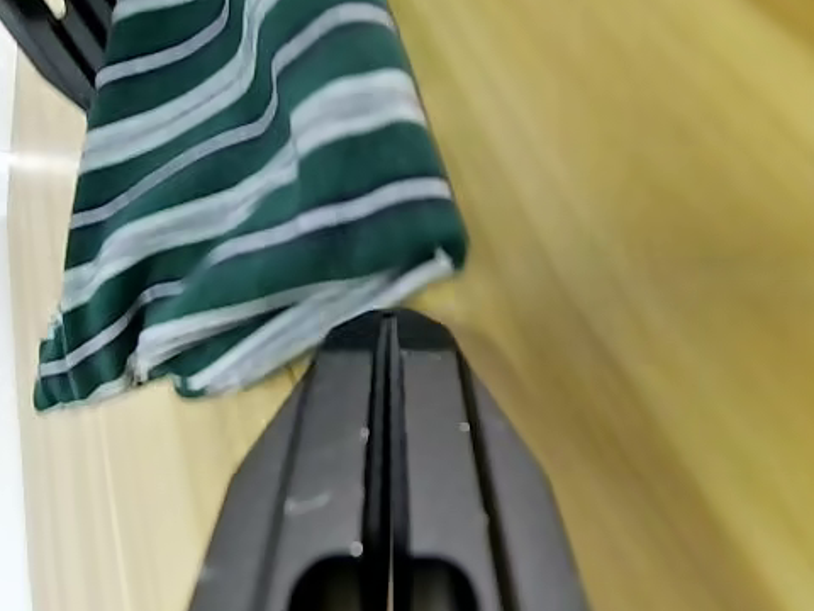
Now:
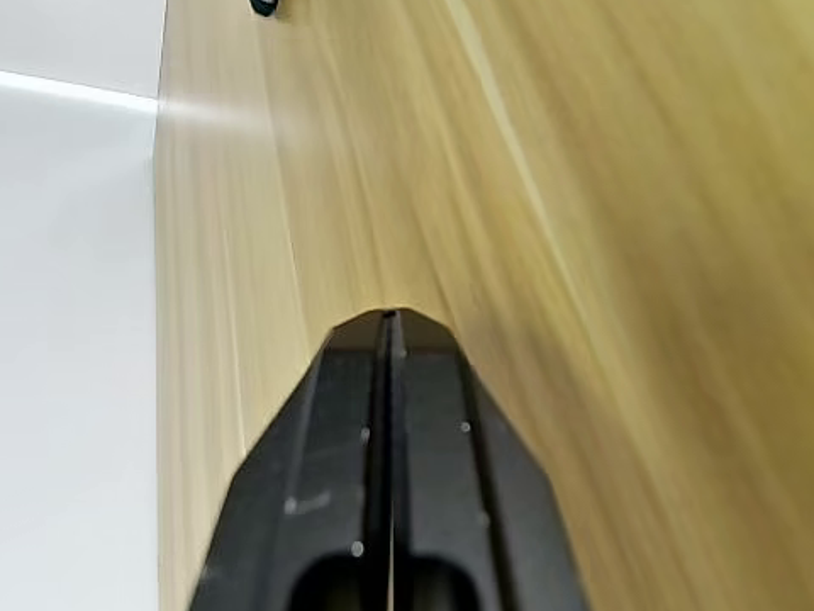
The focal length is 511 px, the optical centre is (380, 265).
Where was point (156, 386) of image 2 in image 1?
[11, 471]
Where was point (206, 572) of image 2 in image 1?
on the gripper
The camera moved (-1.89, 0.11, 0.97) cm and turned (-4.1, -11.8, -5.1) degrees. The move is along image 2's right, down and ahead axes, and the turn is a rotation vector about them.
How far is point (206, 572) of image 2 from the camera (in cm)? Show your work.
Match in image 1: it moves with the camera, so can't triangulate
Estimated depth: about 5.2 cm
